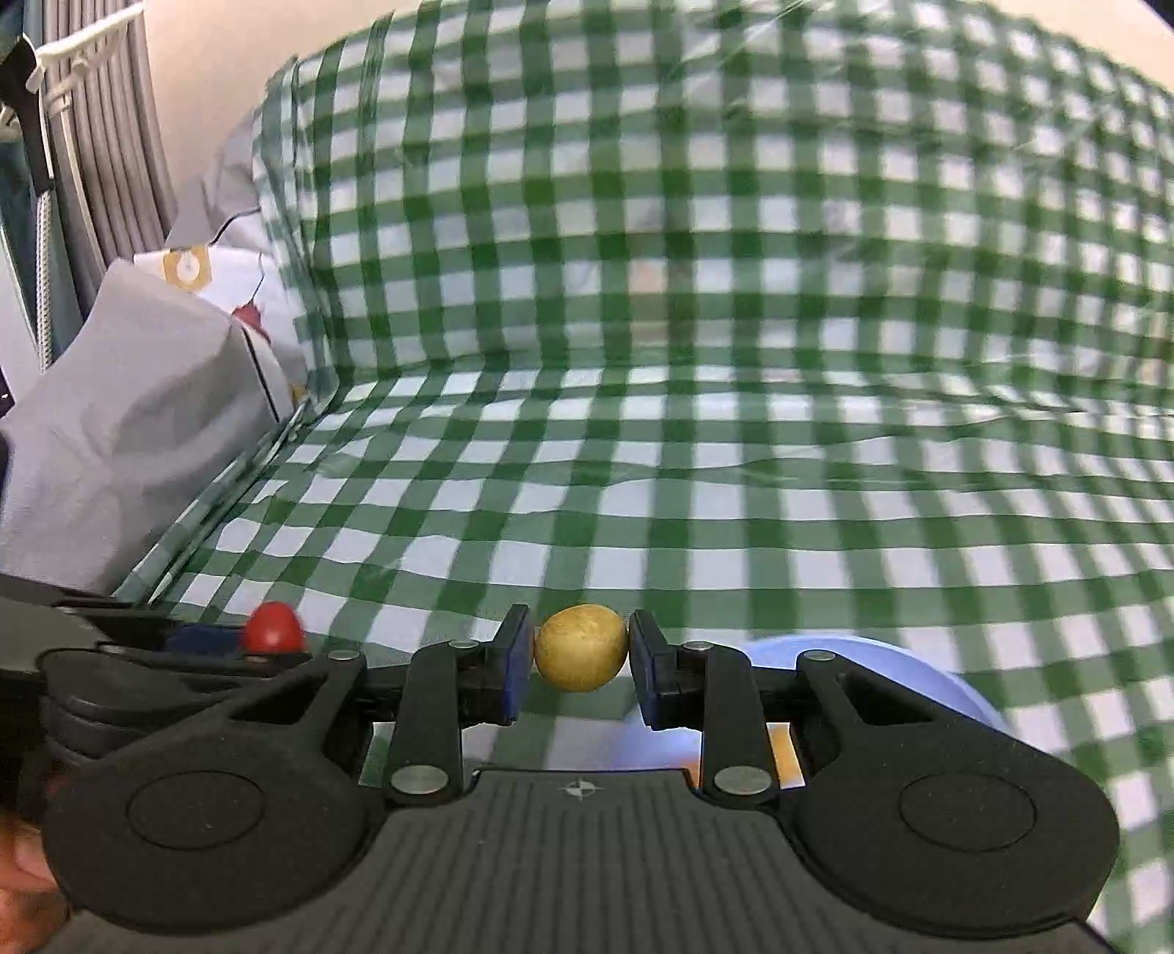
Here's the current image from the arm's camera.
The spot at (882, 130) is 0.23 meters above the work surface.
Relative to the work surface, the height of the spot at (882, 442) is 0.00 meters.
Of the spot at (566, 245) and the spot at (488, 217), the spot at (488, 217) is higher.
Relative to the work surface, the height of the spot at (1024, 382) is 0.00 meters.
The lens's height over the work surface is 0.26 meters.
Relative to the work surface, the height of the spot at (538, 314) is 0.05 meters.
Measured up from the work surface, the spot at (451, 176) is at 0.20 meters.
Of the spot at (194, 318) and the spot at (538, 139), the spot at (194, 318) is lower.
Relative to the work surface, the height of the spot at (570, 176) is 0.18 meters.
